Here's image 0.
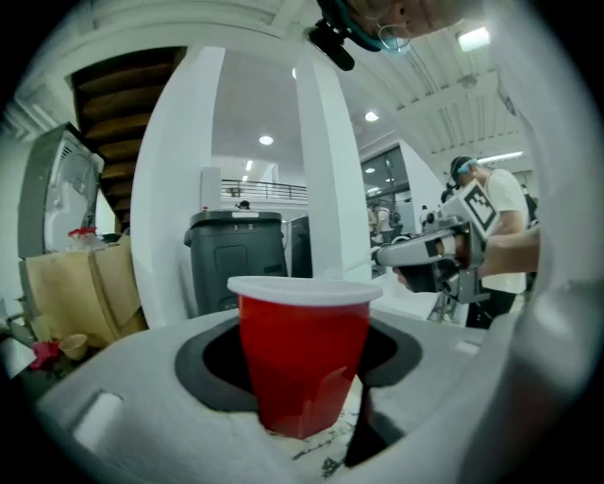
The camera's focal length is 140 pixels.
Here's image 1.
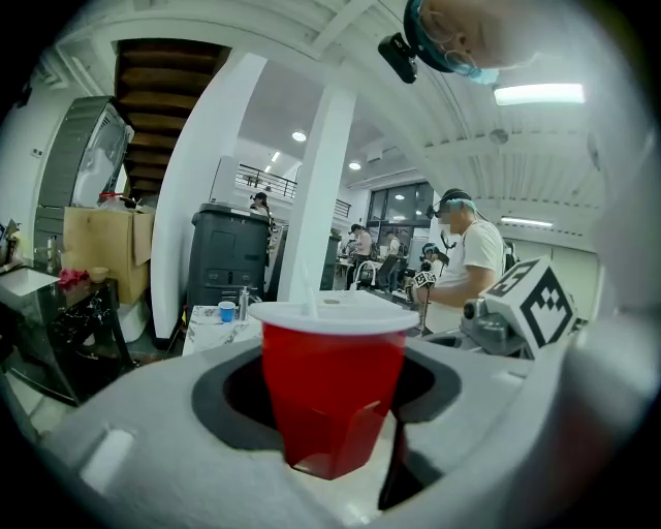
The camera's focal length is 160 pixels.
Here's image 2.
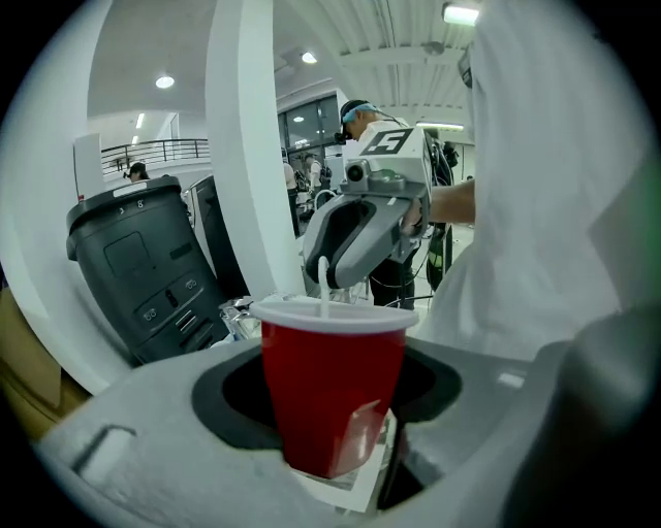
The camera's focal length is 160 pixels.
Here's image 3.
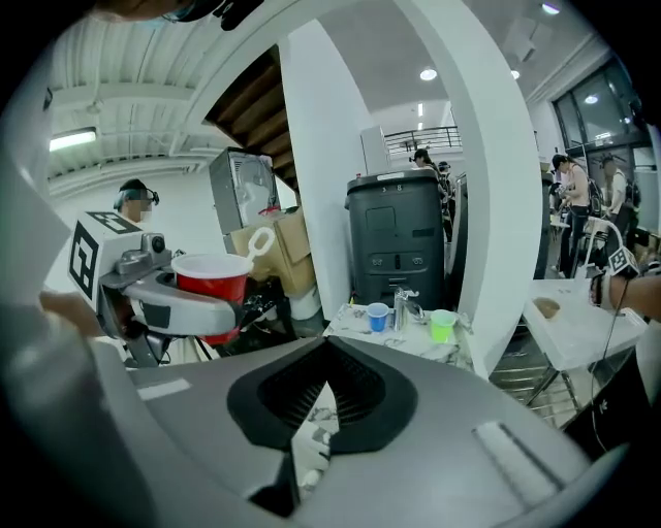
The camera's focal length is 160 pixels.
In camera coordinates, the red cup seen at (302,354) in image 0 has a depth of 6 cm.
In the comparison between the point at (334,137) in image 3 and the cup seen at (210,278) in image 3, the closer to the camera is the cup seen at (210,278) in image 3.
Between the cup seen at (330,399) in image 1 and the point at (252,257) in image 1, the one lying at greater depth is the point at (252,257) in image 1.
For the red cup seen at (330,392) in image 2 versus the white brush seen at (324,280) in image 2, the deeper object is the white brush.
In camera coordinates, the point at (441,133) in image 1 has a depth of 147 cm.
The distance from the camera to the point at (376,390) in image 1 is 7 cm.
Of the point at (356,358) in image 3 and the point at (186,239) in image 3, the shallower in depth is the point at (356,358) in image 3.
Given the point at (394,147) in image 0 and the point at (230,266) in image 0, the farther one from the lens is the point at (394,147) in image 0.
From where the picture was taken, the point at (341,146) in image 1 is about 95 cm away.
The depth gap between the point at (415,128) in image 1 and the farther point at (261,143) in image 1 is 236 cm.
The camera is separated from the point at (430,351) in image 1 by 7 cm.
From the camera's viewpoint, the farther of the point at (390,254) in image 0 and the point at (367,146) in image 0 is the point at (367,146) in image 0.
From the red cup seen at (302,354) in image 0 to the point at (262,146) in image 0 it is 525 cm.
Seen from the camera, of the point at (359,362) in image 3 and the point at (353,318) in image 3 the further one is the point at (353,318) in image 3.
